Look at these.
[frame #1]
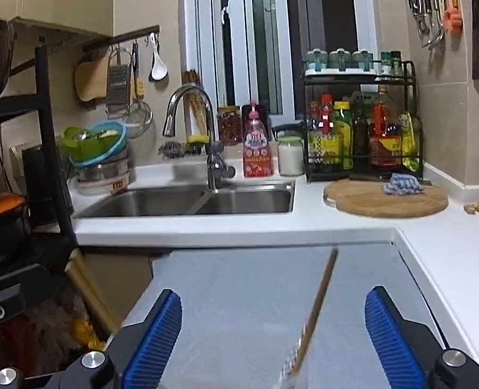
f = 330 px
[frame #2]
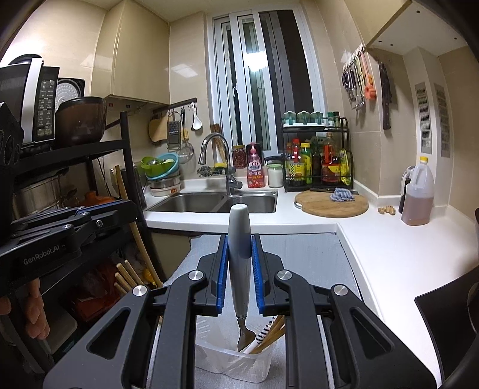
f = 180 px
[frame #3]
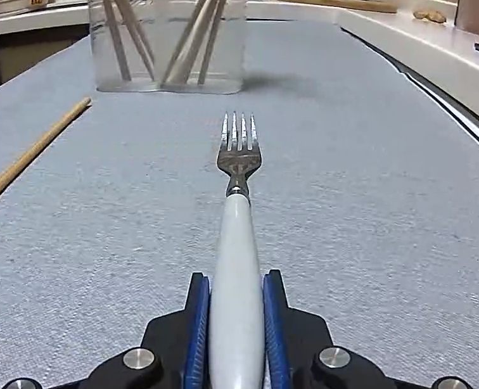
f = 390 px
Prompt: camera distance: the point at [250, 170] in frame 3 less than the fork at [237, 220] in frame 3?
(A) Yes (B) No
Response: (B)

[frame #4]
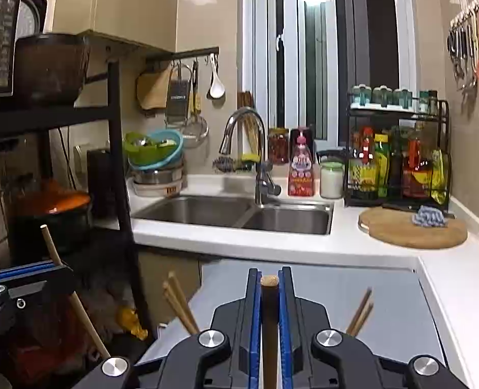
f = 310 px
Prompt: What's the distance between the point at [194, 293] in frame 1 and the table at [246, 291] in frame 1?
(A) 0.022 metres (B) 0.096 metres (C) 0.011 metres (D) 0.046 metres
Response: (B)

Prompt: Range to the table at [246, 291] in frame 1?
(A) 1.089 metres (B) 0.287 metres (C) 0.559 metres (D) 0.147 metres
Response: (C)

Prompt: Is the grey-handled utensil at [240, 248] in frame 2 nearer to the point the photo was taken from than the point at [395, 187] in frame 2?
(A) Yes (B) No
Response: (A)

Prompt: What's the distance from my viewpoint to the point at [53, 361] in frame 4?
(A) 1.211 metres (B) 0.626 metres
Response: (B)

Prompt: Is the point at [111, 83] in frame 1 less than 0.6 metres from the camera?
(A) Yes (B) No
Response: (B)

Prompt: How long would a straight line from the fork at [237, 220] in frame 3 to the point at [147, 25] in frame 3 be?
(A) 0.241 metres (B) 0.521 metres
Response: (A)

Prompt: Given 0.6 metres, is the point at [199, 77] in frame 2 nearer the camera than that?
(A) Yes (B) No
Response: (B)

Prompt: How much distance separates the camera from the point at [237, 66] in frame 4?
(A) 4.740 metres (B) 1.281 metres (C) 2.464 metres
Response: (B)

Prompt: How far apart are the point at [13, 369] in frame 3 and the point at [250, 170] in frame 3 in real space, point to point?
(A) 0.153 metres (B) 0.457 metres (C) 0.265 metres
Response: (A)

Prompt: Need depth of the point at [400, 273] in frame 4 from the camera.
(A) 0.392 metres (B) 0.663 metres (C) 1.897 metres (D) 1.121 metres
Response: (B)

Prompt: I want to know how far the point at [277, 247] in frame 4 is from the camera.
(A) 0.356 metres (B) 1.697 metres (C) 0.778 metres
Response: (C)

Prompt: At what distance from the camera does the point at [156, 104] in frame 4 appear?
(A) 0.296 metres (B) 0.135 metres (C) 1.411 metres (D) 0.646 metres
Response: (C)

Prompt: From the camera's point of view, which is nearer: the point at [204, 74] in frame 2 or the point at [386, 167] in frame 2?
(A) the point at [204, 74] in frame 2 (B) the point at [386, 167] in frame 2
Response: (B)

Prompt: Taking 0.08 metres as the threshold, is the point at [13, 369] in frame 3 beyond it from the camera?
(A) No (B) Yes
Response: (B)

